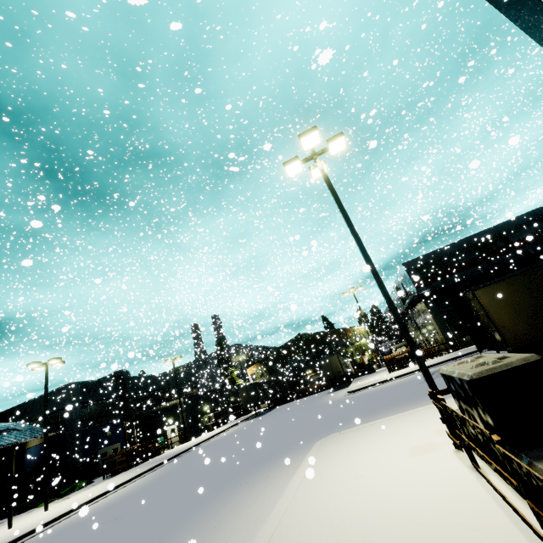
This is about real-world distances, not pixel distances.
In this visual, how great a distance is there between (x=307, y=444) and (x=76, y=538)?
985 centimetres

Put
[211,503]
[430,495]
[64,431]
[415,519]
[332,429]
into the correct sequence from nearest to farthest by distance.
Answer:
[415,519] → [430,495] → [211,503] → [332,429] → [64,431]

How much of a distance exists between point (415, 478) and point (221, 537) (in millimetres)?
4804

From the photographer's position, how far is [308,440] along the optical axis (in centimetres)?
1330

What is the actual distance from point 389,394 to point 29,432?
1386 inches

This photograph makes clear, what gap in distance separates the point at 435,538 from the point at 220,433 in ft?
105

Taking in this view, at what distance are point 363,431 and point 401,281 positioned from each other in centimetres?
3107

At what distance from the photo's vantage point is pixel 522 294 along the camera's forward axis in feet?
37.1

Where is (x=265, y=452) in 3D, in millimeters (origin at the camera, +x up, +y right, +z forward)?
(-9341, -328, 14000)

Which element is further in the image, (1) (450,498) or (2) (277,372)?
(2) (277,372)

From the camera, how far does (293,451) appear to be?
40.0 ft

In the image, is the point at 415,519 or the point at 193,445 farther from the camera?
the point at 193,445

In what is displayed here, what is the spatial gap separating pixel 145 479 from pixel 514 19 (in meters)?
29.7

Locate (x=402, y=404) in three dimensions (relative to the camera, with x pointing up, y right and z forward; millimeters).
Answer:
(-6858, 6771, 14023)

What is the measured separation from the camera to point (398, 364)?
29.3 m

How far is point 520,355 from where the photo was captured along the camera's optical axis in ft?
13.4

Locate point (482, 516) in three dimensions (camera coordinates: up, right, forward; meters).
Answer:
(-3.50, 3.01, 3.88)

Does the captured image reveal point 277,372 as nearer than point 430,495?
No

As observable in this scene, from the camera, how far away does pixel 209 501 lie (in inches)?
372

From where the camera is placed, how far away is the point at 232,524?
7086 millimetres

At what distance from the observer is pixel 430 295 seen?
30219 mm

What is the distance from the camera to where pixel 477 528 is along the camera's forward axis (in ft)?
12.1

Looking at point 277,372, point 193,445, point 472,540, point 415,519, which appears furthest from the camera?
point 277,372
